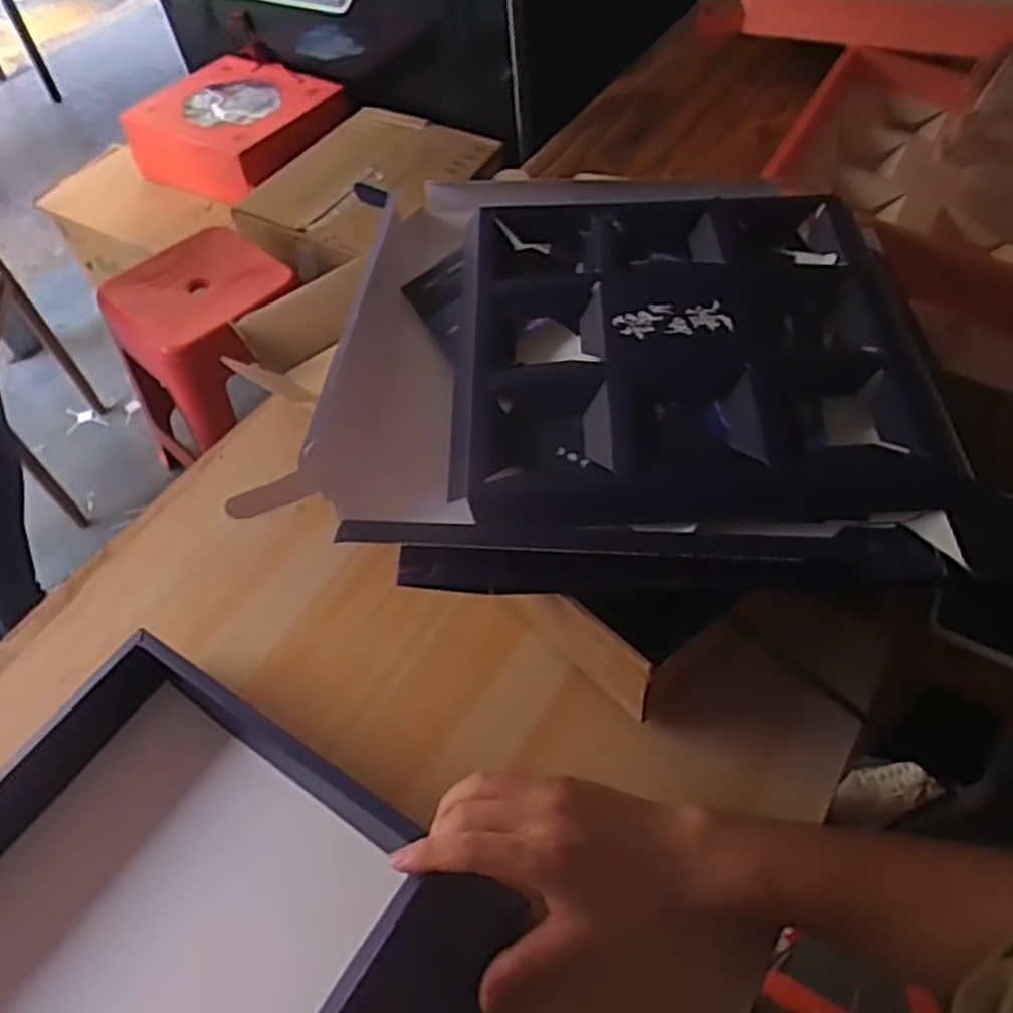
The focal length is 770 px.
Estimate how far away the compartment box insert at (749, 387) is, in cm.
58.0
